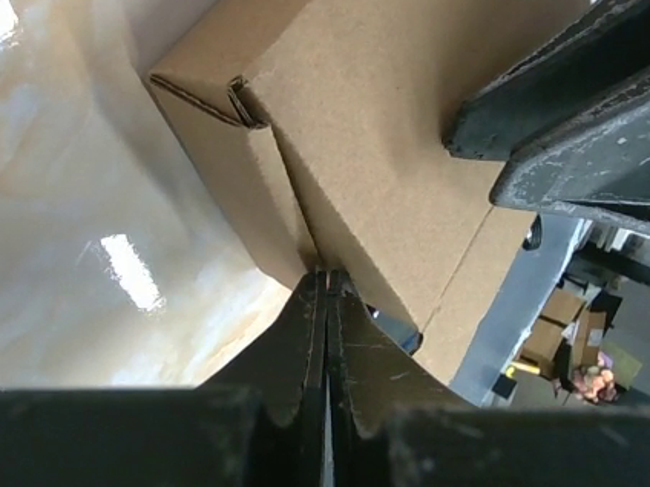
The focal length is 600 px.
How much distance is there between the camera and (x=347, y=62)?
0.111 meters

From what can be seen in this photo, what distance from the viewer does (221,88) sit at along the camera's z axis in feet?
0.319

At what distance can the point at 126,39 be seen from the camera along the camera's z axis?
0.105 m

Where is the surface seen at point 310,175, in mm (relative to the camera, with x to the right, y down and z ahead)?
(-3, -13, 112)

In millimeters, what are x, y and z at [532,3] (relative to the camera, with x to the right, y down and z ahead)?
(57, -65, 159)

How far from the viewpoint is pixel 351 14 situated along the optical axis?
4.30 inches

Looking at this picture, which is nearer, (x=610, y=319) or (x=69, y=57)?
(x=69, y=57)

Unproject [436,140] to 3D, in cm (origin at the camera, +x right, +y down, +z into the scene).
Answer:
(2.6, -2.4, 13.9)

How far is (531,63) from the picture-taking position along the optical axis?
13.4cm

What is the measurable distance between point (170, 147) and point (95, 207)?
0.067ft

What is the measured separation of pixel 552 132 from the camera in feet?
0.396

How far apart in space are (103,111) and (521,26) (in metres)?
0.111

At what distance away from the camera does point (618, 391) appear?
402.2cm

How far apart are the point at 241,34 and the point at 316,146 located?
24 millimetres

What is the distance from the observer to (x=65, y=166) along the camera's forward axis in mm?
107

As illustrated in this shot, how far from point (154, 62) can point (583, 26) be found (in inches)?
3.72

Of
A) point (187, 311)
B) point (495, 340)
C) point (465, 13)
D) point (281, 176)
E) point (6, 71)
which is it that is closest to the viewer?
point (6, 71)

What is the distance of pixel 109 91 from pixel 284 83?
33 millimetres

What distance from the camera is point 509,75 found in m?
0.133

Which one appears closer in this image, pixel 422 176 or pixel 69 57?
pixel 69 57

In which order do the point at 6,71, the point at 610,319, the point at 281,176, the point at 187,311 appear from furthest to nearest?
the point at 610,319 → the point at 187,311 → the point at 281,176 → the point at 6,71

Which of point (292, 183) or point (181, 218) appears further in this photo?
point (181, 218)

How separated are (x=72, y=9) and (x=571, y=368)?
4.176m
